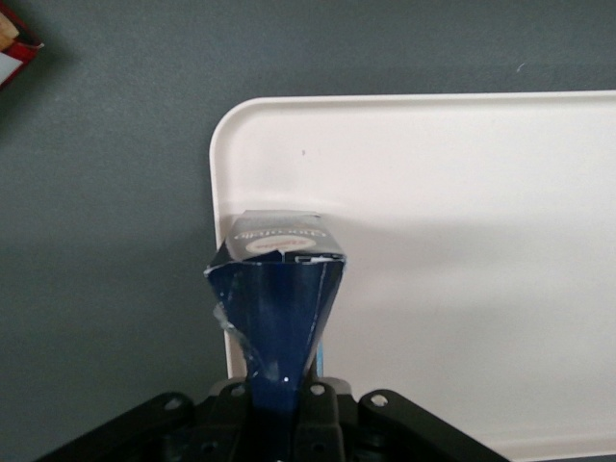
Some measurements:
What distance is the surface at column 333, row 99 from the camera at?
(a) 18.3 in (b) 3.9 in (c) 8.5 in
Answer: c
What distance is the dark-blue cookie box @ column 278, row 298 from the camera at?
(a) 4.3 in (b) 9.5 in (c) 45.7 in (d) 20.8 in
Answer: a
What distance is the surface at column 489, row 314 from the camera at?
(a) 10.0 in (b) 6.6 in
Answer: a
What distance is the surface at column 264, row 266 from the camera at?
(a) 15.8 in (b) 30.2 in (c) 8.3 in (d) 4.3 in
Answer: d
